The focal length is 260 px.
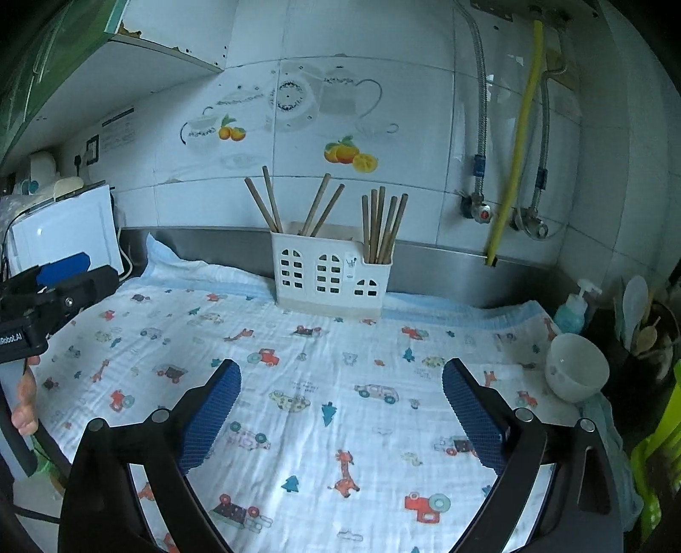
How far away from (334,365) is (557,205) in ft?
1.853

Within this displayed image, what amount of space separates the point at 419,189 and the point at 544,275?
1.157 feet

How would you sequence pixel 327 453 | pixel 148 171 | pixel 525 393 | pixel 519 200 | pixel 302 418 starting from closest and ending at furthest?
pixel 327 453 → pixel 302 418 → pixel 525 393 → pixel 519 200 → pixel 148 171

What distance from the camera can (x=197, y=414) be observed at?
0.069 meters

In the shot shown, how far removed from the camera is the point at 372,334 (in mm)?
417

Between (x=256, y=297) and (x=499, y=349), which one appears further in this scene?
(x=256, y=297)

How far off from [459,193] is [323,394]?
0.420 metres

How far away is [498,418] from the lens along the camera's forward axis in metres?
0.065

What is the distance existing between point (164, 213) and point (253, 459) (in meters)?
0.586

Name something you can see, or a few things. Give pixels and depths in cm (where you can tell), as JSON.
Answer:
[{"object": "white bowl", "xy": [577, 372]}, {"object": "soap bottle", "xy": [573, 313]}, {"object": "white appliance", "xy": [64, 229]}, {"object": "patterned cloth", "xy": [298, 383], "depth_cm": 31.4}]

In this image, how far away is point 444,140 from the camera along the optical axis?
398 millimetres

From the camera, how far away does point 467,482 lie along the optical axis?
19.2 centimetres

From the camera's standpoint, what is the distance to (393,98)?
1.227 ft

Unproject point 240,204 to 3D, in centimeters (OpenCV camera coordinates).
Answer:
(-20.7, -17.7, 49.9)

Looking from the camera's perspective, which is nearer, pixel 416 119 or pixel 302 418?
pixel 302 418

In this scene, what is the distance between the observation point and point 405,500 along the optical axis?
18.2 centimetres

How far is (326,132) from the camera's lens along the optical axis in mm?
418

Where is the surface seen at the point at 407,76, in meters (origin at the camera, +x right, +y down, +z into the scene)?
(0.124, -0.387, 0.347)
